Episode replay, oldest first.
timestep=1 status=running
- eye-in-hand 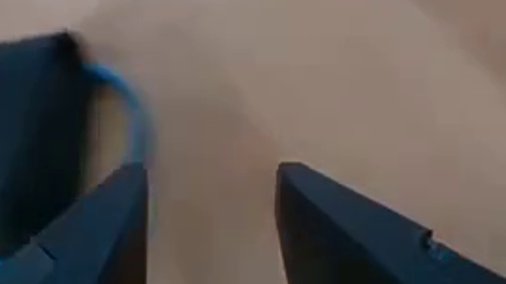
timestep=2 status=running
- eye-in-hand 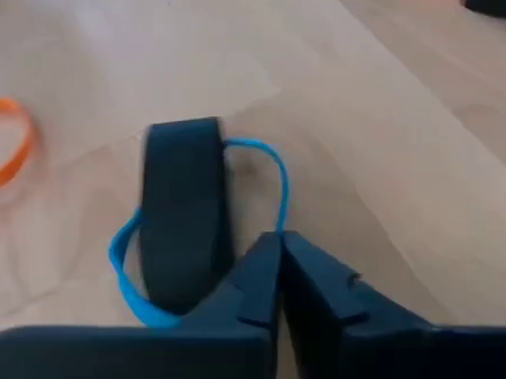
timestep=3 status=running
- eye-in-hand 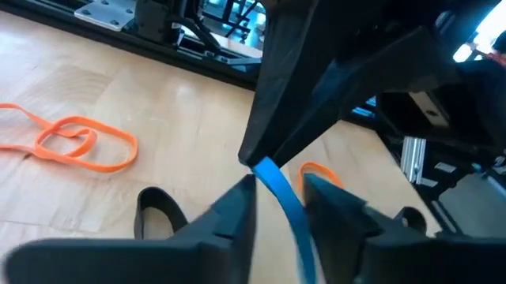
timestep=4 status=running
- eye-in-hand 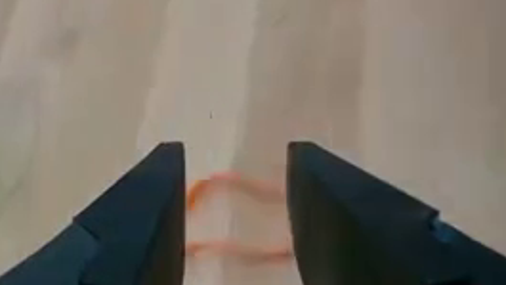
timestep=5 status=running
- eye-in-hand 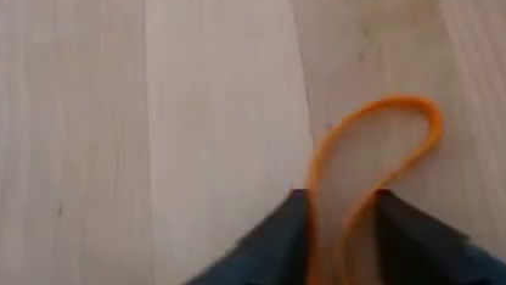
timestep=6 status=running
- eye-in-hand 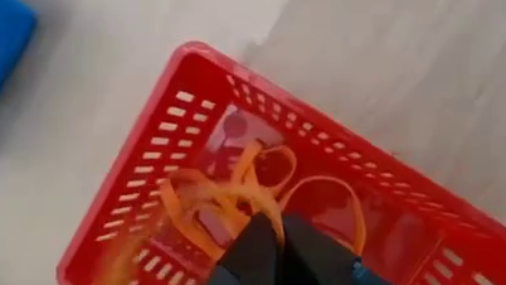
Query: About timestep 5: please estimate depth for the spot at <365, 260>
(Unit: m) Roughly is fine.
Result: 0.10
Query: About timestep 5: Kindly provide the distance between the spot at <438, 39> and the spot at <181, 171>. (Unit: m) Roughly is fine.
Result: 0.08
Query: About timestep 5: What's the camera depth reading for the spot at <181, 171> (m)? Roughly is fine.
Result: 0.10
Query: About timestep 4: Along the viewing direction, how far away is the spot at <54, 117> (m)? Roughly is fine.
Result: 0.29
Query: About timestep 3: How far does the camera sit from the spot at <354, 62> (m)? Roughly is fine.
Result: 0.10
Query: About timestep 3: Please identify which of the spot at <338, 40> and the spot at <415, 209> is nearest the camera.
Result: spot at <338, 40>
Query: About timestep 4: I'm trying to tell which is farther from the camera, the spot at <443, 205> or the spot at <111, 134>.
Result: spot at <111, 134>
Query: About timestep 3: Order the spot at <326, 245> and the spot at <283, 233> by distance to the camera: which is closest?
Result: spot at <326, 245>
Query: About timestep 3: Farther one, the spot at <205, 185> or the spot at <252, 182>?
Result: spot at <205, 185>
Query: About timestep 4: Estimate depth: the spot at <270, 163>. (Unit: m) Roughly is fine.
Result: 0.25
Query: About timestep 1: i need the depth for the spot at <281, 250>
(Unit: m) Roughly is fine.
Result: 0.13
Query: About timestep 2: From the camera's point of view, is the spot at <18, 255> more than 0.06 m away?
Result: Yes.
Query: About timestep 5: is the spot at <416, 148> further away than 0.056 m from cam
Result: Yes.
